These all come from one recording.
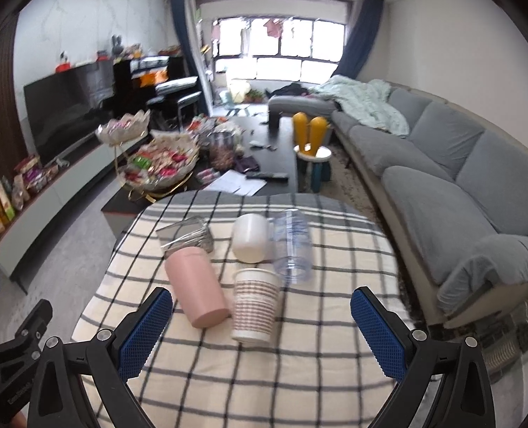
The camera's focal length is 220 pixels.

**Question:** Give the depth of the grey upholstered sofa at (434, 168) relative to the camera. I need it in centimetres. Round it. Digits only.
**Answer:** 104

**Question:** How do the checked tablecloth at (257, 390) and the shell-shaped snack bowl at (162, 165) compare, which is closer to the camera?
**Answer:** checked tablecloth

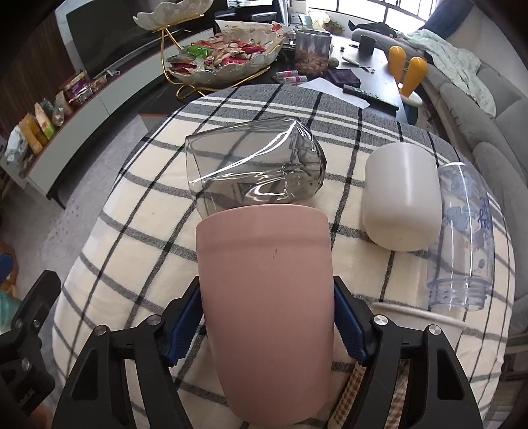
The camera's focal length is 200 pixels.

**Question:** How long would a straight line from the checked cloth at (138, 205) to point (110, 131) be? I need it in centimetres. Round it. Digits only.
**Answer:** 147

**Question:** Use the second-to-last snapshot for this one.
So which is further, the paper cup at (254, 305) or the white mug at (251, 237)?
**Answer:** white mug

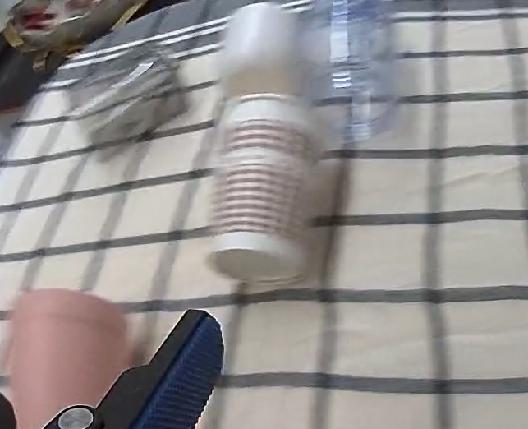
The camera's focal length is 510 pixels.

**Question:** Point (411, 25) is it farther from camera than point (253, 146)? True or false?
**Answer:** True.

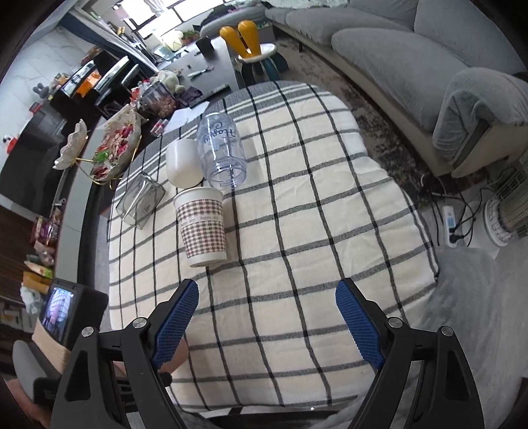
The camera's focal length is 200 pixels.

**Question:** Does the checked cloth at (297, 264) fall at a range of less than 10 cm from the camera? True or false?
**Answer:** False.

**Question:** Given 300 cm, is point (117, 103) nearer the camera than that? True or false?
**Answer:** True.

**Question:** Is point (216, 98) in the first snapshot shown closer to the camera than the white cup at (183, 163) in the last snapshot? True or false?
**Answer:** False.

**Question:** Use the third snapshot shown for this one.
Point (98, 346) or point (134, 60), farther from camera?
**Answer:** point (134, 60)

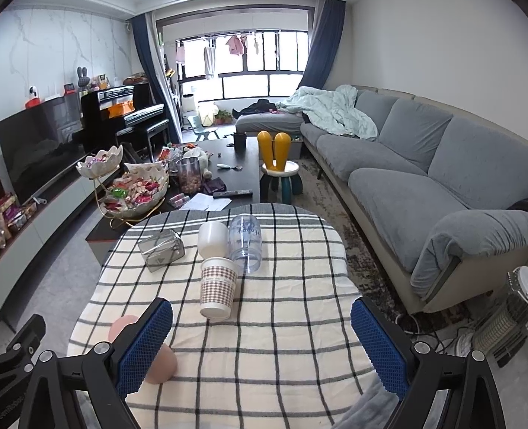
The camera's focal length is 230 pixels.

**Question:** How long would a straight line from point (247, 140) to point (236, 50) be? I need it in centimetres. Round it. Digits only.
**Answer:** 264

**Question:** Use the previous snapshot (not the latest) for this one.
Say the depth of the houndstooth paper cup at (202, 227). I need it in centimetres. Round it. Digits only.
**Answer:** 24

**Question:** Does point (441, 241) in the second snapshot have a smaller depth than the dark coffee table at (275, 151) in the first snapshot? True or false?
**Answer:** True.

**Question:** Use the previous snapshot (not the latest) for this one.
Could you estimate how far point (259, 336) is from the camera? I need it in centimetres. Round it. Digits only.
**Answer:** 23

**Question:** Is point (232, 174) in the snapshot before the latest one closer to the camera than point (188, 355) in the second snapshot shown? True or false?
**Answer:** False.

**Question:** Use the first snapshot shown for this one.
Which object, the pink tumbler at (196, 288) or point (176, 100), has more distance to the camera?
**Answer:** point (176, 100)

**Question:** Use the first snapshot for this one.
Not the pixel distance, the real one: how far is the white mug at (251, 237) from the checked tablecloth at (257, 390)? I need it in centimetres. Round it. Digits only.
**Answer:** 23

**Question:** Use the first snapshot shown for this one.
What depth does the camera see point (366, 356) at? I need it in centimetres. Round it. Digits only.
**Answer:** 24

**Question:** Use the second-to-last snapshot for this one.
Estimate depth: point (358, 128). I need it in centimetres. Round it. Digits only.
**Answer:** 27

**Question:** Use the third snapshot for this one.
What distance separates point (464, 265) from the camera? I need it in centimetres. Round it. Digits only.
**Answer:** 26

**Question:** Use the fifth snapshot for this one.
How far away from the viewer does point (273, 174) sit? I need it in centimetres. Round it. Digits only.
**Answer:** 148

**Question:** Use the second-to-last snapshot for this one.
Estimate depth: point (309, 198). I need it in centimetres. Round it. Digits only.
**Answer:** 26

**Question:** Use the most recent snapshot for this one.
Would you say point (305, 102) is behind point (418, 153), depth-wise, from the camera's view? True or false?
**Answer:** True.

